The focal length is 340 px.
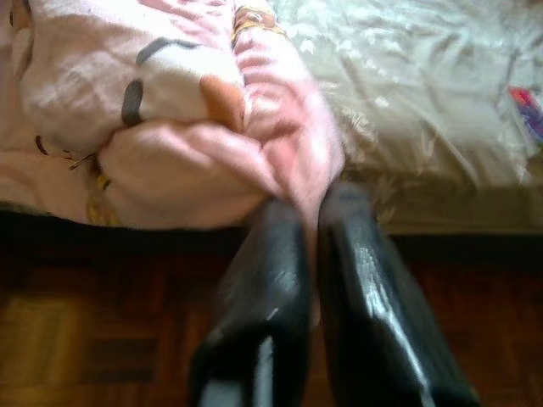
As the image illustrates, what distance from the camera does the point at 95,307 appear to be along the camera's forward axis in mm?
910

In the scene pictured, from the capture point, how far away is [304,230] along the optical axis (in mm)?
76

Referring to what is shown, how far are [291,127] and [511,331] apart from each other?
1028 mm

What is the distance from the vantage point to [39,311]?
86.3 centimetres

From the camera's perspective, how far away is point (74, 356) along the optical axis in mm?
848

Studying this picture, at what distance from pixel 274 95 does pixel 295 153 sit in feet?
0.115

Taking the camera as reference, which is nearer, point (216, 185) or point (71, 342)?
point (216, 185)

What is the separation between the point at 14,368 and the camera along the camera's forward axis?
81.1cm

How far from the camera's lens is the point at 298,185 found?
8.7cm

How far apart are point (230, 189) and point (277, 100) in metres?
0.038

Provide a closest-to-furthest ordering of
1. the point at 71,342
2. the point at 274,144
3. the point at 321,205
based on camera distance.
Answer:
the point at 321,205
the point at 274,144
the point at 71,342

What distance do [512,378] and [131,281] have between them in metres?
1.009

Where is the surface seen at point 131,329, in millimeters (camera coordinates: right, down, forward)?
(-363, 342, 904)

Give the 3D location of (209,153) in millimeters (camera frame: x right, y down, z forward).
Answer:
(-19, -15, 107)

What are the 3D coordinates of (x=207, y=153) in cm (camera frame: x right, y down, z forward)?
(-1.9, -1.5, 10.7)

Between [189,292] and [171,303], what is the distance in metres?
0.057

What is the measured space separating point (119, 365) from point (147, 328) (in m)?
0.108

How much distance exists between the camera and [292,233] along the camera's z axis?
0.071 meters

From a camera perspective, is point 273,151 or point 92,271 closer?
point 273,151

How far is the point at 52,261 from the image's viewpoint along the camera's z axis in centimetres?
90.9

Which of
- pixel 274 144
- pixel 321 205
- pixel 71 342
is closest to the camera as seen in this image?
pixel 321 205

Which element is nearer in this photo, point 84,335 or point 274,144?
point 274,144

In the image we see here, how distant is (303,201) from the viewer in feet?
0.275
